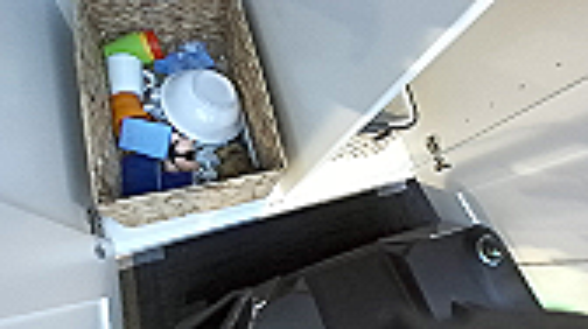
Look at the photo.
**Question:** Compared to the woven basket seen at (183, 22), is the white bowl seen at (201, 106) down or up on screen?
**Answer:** down

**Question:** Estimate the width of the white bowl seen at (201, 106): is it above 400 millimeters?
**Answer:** no

